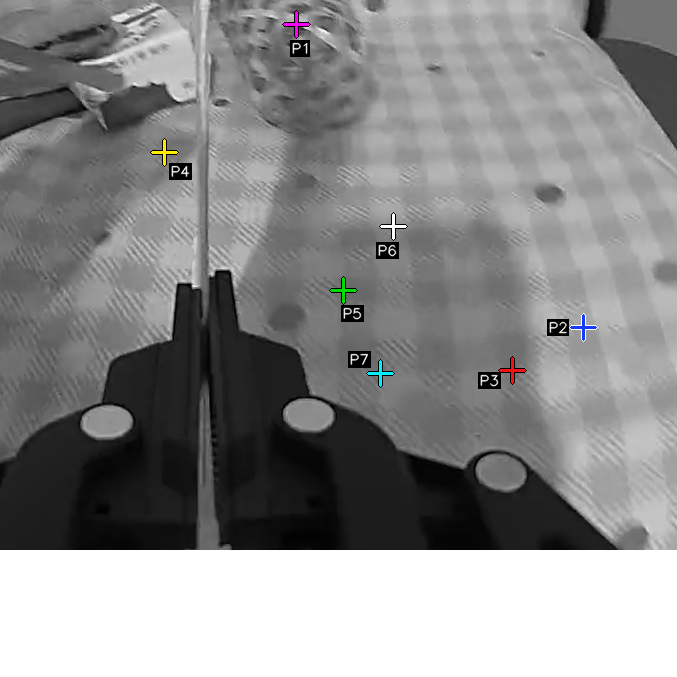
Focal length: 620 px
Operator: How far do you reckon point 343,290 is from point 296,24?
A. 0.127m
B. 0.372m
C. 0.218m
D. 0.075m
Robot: A
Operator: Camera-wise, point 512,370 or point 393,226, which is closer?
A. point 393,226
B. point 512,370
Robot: B
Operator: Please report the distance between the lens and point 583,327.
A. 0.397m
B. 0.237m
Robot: B
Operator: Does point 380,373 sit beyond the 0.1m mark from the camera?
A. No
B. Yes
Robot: B
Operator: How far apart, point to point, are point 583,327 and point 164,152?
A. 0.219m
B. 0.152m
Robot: A
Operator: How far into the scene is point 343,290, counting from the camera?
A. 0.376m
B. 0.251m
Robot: B
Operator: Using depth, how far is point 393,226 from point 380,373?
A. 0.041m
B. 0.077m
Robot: B
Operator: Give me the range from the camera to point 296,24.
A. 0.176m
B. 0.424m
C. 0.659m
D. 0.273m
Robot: D
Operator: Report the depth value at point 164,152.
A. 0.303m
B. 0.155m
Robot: A
